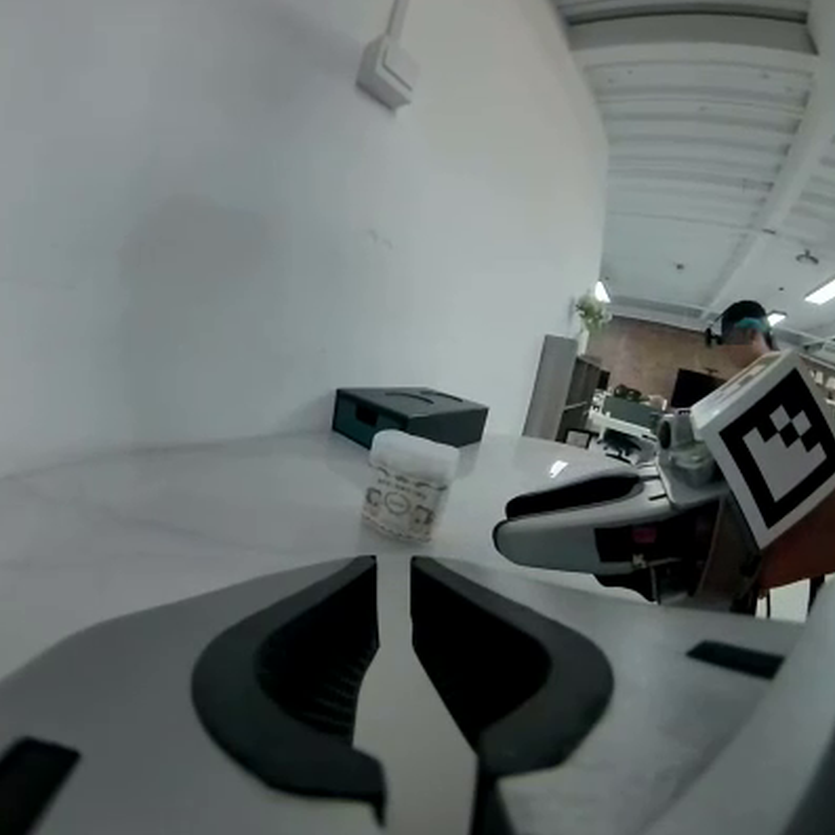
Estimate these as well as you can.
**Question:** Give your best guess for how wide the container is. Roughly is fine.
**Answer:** Looks like 6 cm.

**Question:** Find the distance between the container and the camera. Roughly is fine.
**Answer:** About 24 cm.

